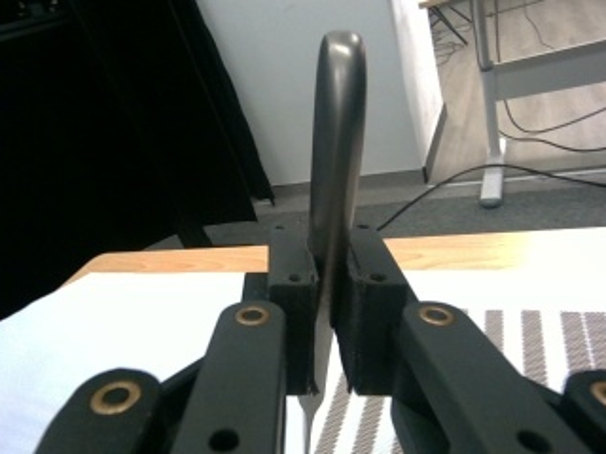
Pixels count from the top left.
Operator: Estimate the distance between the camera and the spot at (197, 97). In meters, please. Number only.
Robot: 1.387
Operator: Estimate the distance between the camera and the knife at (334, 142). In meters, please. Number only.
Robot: 0.076
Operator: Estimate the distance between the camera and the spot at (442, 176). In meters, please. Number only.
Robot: 1.820
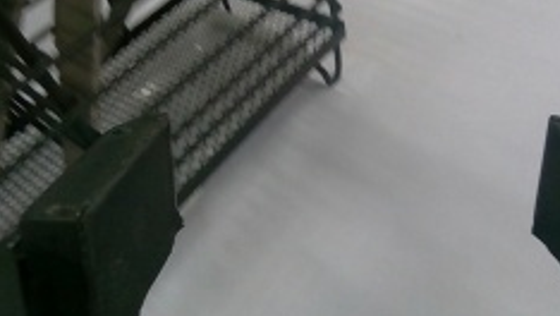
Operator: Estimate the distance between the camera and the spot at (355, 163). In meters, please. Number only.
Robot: 0.194
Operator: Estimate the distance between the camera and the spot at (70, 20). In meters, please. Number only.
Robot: 0.151
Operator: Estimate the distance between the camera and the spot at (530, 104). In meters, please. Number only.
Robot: 0.196
